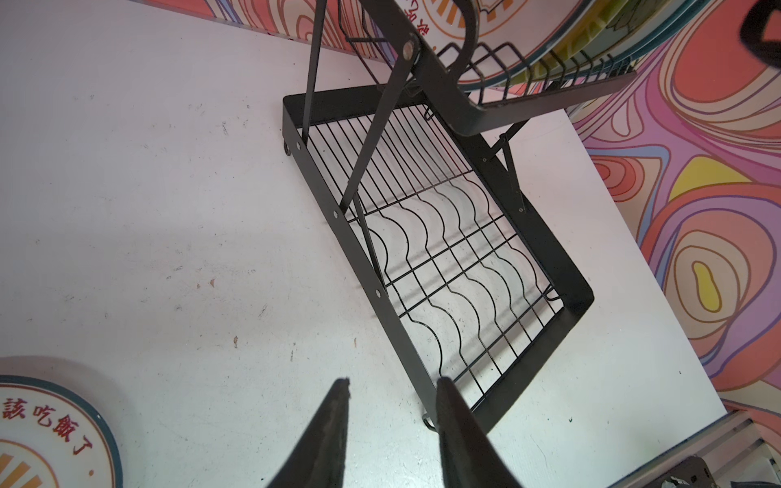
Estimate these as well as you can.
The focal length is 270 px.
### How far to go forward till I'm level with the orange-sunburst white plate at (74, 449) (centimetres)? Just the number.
5.7

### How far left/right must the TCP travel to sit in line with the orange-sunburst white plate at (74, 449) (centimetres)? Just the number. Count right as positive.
-23.5

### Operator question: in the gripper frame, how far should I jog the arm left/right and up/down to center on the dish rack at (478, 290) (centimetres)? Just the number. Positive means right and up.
[12.7, -14.9]

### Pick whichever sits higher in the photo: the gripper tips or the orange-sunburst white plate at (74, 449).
the gripper tips

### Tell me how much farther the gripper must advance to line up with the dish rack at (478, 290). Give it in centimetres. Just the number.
25.8

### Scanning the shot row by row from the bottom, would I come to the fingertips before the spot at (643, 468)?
no

